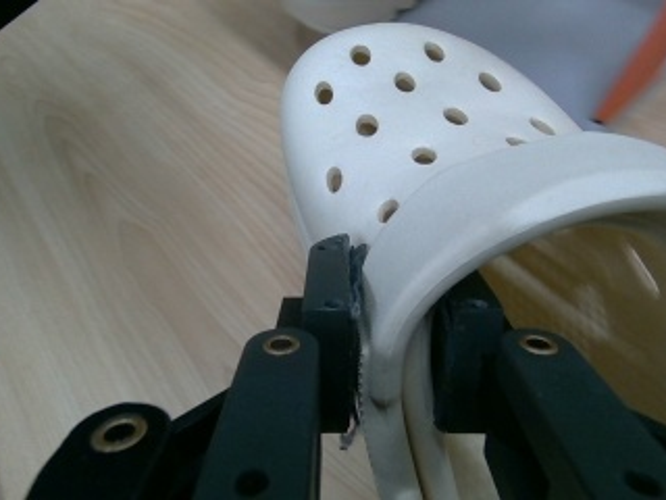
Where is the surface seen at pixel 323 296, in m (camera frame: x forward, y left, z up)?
(0.079, 0.002, -0.008)

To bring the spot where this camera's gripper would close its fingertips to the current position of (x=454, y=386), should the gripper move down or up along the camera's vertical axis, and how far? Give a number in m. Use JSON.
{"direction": "down", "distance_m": 0.017}

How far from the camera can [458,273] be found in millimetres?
74

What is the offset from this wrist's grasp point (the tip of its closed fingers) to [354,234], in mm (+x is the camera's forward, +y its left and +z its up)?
(-16, 8, 10)

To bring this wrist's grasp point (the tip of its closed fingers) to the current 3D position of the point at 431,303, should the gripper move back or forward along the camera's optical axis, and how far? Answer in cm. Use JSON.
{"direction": "back", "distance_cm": 3.6}

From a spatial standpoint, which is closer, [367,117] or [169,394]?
[367,117]

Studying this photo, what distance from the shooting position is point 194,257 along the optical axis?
10.08 inches

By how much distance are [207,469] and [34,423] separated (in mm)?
248

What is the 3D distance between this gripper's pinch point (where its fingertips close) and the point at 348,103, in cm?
5.2

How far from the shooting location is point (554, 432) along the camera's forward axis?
0.053 meters

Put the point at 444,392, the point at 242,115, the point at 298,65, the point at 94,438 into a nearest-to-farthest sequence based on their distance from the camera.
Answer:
the point at 94,438
the point at 444,392
the point at 298,65
the point at 242,115

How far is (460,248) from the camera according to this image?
7.4 cm

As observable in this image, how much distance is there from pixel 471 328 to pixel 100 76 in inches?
15.24

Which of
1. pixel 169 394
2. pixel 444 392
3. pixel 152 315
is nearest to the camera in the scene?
pixel 444 392

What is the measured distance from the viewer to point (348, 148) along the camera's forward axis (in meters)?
0.115

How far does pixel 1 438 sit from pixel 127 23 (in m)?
0.325

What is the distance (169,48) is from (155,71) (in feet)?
0.079

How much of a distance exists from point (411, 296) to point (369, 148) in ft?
0.155

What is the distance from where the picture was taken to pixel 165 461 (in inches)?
2.23

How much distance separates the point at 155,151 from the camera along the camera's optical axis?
12.02 inches

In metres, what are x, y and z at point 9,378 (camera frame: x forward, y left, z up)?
(0.259, 0.182, -0.072)

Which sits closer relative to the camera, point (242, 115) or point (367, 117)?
point (367, 117)

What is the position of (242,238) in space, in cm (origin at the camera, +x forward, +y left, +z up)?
(25.2, 5.0, 0.6)

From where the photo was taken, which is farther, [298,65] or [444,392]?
[298,65]

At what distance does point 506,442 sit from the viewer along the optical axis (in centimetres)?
7.0

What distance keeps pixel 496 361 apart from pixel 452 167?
0.038 meters

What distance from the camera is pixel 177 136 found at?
0.304 m
